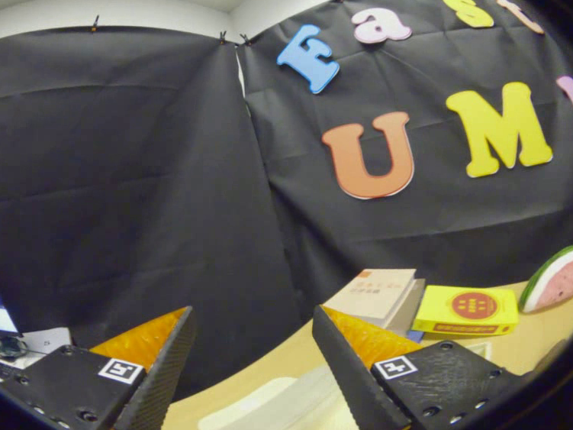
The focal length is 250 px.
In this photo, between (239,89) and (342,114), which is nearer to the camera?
(342,114)

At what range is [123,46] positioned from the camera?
22.38 inches

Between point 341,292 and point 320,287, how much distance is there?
40.9 cm

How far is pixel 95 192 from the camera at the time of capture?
569 mm

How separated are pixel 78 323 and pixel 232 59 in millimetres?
1434

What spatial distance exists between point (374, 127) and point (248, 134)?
0.52 metres

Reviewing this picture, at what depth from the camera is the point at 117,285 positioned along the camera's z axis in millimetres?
595

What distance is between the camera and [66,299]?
46.9 centimetres

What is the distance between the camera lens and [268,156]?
1.02m

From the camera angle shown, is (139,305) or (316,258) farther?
(316,258)

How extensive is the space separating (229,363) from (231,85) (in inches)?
53.67

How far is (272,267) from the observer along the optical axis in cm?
98.2

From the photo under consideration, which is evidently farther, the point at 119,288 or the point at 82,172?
the point at 119,288

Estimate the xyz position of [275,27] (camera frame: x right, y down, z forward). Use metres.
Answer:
(-0.019, -1.092, 0.890)

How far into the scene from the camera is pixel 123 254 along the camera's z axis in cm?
62.1

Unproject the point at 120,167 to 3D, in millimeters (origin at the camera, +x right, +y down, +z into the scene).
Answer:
(-515, -164, 625)

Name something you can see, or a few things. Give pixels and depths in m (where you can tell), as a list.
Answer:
- flat yellow box [469, 311]
- table [533, 350]
- black cloth wall [106, 172]: 0.592 m
- tan book [378, 293]: 0.556 m
- white box [266, 417]
- watermelon slice toy [561, 276]

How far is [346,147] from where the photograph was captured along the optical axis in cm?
86.8
